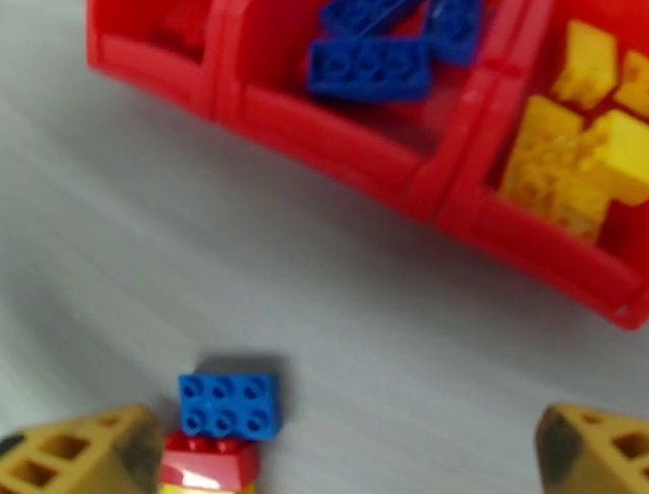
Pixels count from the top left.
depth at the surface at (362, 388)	8.1 inches
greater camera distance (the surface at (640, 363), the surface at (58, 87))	the surface at (58, 87)
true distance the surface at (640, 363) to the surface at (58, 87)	17.6 inches
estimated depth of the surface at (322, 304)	8.5 inches
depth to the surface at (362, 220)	8.8 inches
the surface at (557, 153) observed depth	7.6 inches
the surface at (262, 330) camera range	8.6 inches
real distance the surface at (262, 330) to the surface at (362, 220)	3.0 inches
